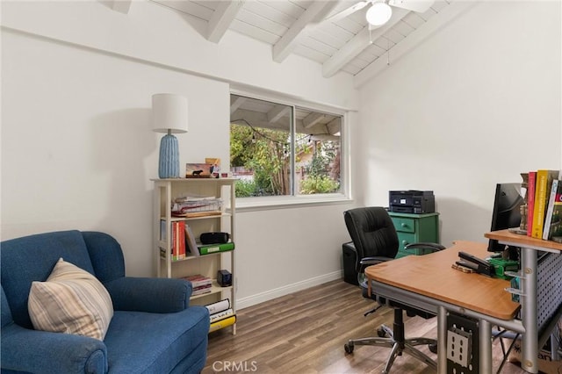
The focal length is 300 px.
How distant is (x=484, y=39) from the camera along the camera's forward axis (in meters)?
3.02

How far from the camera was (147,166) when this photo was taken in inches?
94.1

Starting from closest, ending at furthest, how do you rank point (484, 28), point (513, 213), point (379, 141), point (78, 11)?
1. point (513, 213)
2. point (78, 11)
3. point (484, 28)
4. point (379, 141)

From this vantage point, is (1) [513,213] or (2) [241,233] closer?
(1) [513,213]

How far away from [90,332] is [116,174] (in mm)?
1218

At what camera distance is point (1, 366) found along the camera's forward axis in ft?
4.06

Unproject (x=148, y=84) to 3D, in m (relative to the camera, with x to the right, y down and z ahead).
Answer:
(-1.06, -0.82, 2.39)

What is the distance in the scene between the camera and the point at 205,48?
2633 millimetres

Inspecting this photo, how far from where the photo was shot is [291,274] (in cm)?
333

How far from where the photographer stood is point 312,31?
2.92m

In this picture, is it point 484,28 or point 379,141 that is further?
point 379,141

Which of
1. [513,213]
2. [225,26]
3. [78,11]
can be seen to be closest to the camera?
[513,213]

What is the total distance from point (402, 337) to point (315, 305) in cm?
108

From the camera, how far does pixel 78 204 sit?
2.09m

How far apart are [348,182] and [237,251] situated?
75.5 inches

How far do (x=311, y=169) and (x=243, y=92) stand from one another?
4.25 ft

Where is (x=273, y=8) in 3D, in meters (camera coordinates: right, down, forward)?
(-0.07, -1.59, 2.65)

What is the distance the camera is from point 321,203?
3.63 metres

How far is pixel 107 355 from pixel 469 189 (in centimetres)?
336

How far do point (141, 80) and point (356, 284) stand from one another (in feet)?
10.1

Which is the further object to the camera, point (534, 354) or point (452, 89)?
point (452, 89)

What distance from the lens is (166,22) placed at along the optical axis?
95.0 inches

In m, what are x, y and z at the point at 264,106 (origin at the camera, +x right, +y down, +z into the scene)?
(-0.18, -0.90, 3.32)
